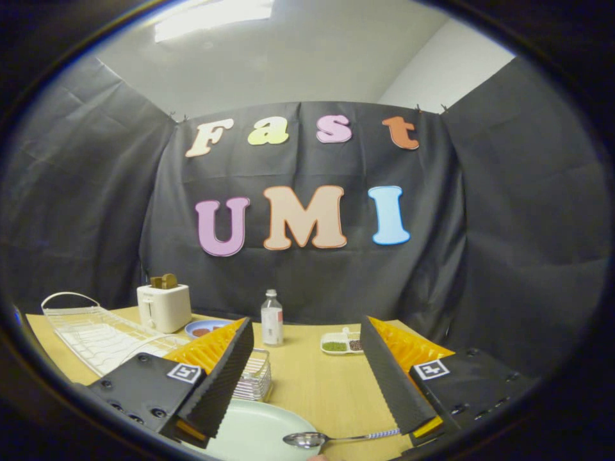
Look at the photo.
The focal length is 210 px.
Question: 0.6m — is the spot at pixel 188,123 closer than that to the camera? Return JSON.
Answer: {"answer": false}

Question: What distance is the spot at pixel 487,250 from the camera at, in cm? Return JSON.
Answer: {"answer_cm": 65.3}

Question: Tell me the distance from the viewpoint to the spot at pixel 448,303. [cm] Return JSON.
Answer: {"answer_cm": 74.3}

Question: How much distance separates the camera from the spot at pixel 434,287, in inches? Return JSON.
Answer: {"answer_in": 30.2}

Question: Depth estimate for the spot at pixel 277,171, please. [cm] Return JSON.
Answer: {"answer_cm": 103.3}

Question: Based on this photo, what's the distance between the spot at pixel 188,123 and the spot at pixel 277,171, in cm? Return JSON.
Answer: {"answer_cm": 87.5}

